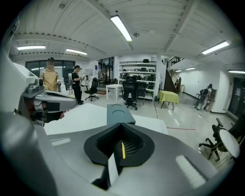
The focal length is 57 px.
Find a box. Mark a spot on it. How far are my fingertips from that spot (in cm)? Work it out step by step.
Where the fingertips would meet: at (118, 122), depth ≈ 10.7 cm
Box: at (119, 113), depth ≈ 36.2 cm
Forward = object depth − fingertip depth = 36.2 − 10.7 = 25.5 cm
Right of the fingertips ≈ -0.7 cm
Down from the fingertips ≈ 6.4 cm
Straight-line distance = √(forward² + right² + down²) = √(25.5² + (-0.7)² + 6.4²) = 26.3 cm
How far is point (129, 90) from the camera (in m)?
1.782
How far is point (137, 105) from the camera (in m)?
2.464
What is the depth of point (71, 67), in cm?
342.9
